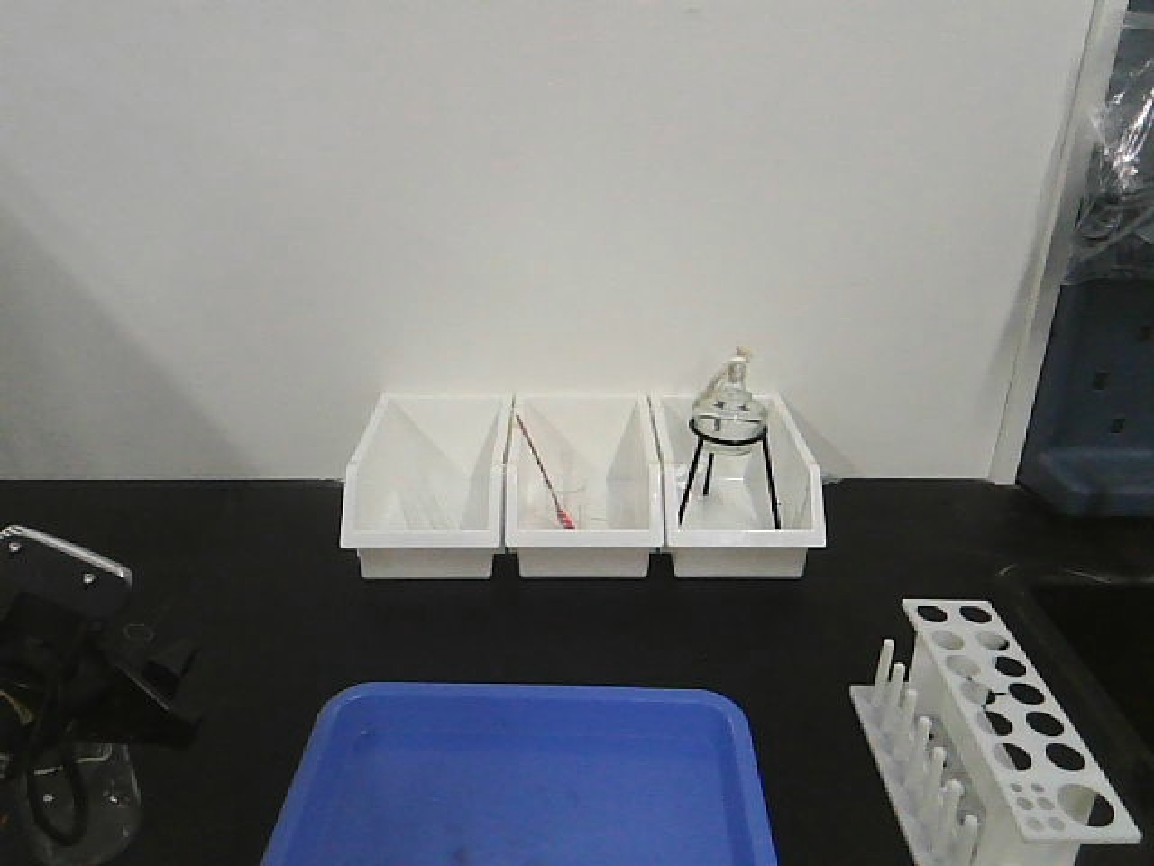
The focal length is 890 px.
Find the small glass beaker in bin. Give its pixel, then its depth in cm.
(570, 506), 98.9 cm
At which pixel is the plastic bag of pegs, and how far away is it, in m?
(1111, 230), 0.876 m
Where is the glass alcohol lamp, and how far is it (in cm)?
(727, 414), 93.9 cm
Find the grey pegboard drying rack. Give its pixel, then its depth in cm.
(1102, 329), 97.8 cm
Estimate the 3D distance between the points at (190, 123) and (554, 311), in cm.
42.7
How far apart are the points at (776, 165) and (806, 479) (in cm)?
33.6
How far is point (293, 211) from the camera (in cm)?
96.2
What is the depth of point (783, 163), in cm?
94.3
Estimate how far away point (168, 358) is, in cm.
103.6
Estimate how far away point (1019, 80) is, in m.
0.902
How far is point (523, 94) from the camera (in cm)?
90.9
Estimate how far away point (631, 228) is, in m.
0.963
